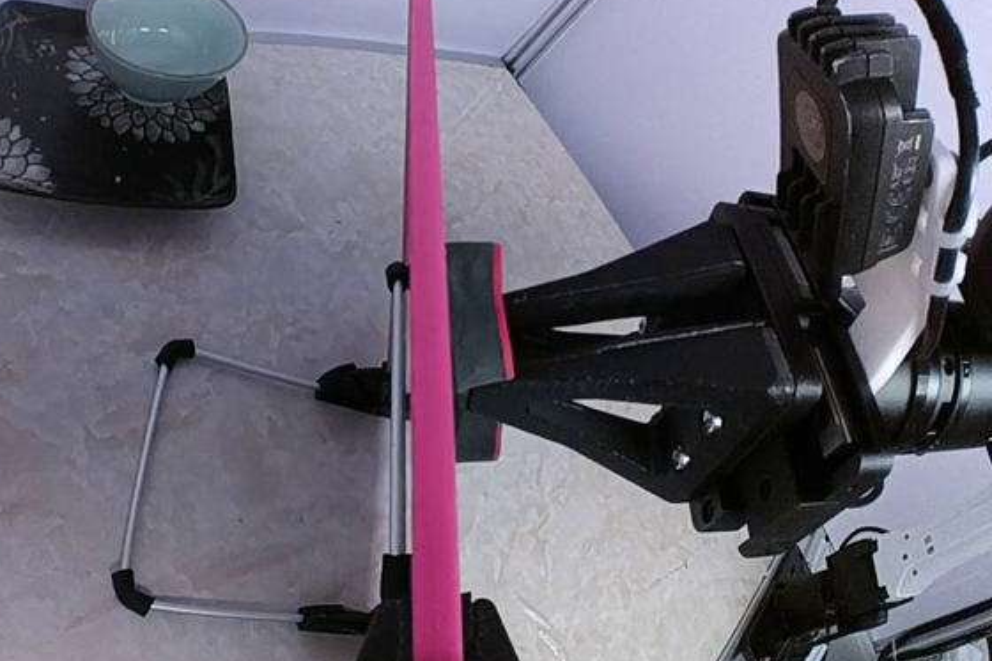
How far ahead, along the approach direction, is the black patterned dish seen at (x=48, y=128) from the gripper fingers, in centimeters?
31.3 cm
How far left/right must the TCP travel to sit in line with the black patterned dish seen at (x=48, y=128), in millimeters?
253 mm to the left
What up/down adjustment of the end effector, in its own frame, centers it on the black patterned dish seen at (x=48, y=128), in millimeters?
43 mm up
